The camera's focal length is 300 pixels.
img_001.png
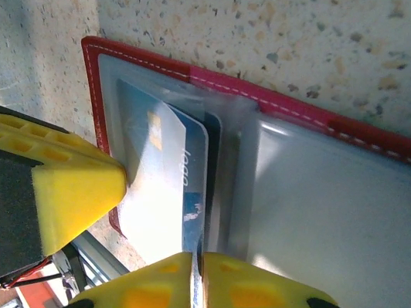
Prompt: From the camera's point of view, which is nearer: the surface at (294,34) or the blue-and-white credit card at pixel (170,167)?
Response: The surface at (294,34) sits closer.

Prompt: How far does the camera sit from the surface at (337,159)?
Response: Somewhere near 0.065 metres.

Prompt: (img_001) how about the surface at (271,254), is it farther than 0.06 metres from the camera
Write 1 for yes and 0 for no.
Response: 1

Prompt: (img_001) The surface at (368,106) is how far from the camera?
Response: It's 0.060 metres away.

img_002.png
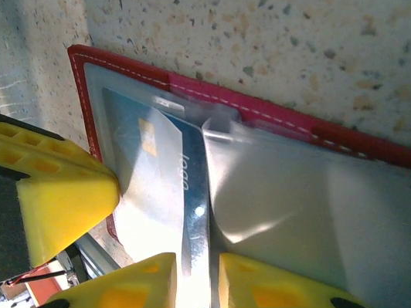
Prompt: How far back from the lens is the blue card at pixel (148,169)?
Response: The depth is 0.107 metres.

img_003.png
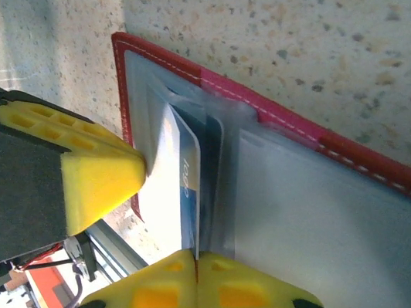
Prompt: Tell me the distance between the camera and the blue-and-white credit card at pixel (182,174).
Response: Depth: 0.112 metres.

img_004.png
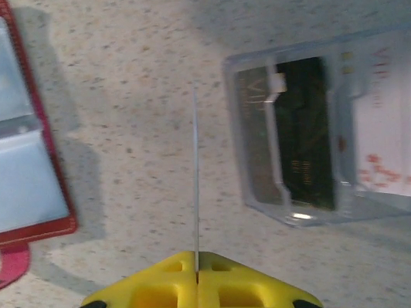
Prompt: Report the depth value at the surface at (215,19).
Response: Roughly 0.193 metres.

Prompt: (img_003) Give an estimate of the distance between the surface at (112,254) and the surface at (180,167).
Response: My estimate is 0.193 metres.

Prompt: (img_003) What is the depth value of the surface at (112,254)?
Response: Somewhere near 0.269 metres.

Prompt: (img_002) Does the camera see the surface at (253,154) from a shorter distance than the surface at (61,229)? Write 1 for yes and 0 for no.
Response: 1

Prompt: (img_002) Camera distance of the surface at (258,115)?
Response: Roughly 0.068 metres from the viewpoint.

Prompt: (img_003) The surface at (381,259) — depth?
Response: I'd say 0.071 metres.

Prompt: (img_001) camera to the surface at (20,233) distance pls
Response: Depth: 0.101 metres.

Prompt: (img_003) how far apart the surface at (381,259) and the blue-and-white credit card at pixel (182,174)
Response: They're about 0.067 metres apart.

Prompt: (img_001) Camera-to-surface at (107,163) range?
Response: The surface at (107,163) sits about 0.122 metres away.

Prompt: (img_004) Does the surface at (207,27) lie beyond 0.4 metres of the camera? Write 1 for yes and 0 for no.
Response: 0

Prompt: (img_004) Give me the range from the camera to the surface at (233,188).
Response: About 0.220 metres from the camera.

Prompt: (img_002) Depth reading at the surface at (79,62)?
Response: Depth: 0.119 metres.

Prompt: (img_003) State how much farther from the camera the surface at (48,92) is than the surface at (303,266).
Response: 0.147 metres more distance.

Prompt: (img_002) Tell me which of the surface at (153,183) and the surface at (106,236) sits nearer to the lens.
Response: The surface at (153,183) is the nearer one.

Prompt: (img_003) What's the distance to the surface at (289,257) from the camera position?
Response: I'd estimate 0.091 metres.

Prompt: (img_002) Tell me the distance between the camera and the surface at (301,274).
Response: About 0.074 metres.

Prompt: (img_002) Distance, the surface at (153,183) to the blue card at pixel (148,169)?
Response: It's about 0.006 metres.

